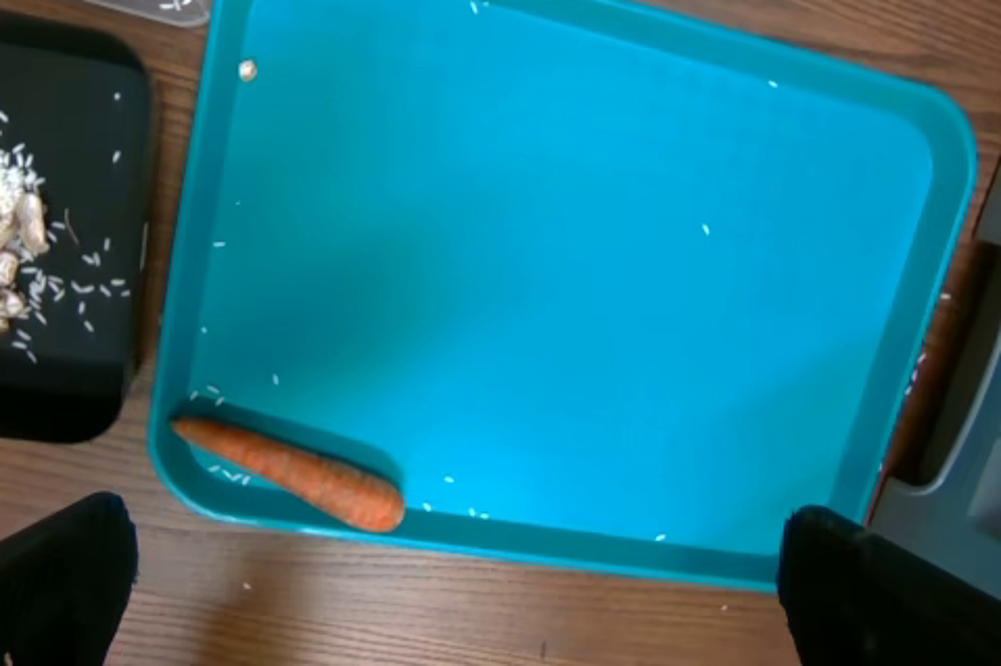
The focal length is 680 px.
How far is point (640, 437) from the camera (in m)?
0.393
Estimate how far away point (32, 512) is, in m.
0.356
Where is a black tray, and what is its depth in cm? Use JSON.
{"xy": [61, 74], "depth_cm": 31.5}
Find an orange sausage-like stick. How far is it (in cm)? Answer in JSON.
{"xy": [354, 495], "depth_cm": 35.0}
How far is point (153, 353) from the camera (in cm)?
34.9
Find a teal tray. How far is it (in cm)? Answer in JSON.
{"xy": [571, 218], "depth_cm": 36.2}
